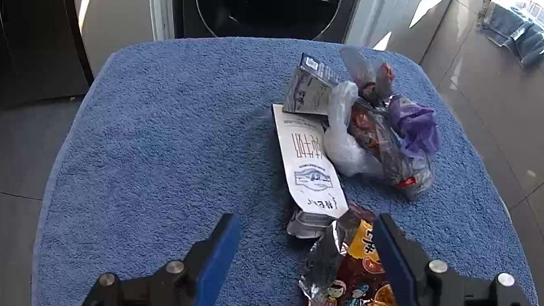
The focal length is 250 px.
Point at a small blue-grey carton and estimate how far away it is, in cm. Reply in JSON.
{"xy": [306, 87], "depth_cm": 23.8}
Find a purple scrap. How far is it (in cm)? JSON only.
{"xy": [416, 128], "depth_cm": 23.0}
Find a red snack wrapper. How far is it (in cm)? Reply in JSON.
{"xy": [356, 289], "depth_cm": 16.2}
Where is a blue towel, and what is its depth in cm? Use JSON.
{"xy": [167, 141], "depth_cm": 23.9}
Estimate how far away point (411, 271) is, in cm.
7.2
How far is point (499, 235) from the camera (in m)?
0.243
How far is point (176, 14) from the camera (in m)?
0.708
